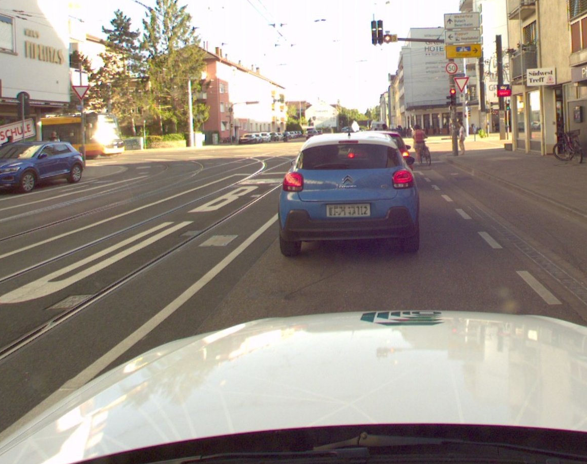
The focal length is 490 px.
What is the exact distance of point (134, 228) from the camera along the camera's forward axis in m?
8.84

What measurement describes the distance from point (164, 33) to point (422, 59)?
115ft

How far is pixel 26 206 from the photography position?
13.3m

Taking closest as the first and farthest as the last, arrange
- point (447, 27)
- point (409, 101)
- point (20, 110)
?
point (447, 27), point (20, 110), point (409, 101)

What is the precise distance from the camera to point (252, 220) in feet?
29.1

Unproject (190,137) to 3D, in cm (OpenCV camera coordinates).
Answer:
(-1199, -1149, 6278)

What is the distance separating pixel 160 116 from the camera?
64069 millimetres

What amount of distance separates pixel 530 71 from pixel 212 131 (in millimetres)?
58021

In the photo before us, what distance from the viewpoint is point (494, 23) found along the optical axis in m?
54.8

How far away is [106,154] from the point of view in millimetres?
40159

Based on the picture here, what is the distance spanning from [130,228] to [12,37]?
17897mm

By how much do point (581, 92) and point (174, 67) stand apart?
58590 mm

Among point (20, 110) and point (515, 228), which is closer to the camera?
point (515, 228)

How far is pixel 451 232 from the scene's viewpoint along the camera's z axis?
7.00 m

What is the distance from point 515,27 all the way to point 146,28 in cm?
5113

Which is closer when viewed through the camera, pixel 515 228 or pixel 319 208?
pixel 319 208

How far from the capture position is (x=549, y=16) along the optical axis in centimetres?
1521

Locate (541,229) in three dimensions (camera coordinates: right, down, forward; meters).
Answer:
(3.56, 0.03, 6.68)

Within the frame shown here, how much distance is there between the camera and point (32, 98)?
23652 mm

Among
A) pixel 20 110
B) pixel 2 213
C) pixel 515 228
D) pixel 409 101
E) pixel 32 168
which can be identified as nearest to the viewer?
pixel 515 228

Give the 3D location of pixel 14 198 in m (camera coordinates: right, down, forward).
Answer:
(-7.63, -1.12, 15.95)

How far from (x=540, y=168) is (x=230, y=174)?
34.8 ft

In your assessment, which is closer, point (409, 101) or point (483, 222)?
point (483, 222)
